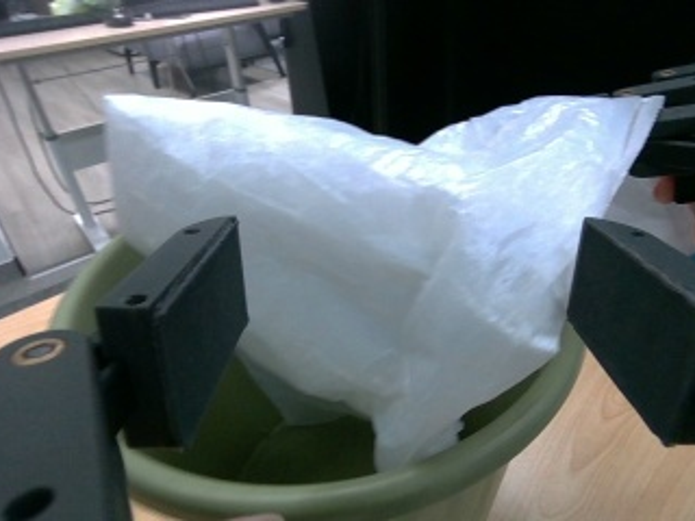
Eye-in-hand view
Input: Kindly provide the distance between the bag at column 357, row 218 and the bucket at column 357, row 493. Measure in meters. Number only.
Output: 0.079
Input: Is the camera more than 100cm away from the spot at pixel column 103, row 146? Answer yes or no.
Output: Yes
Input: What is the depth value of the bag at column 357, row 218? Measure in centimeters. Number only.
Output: 14.7
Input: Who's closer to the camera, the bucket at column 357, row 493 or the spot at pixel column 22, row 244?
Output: bucket at column 357, row 493
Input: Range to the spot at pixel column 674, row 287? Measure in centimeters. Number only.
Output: 7.4
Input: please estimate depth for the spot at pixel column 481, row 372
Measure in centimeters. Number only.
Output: 12.9
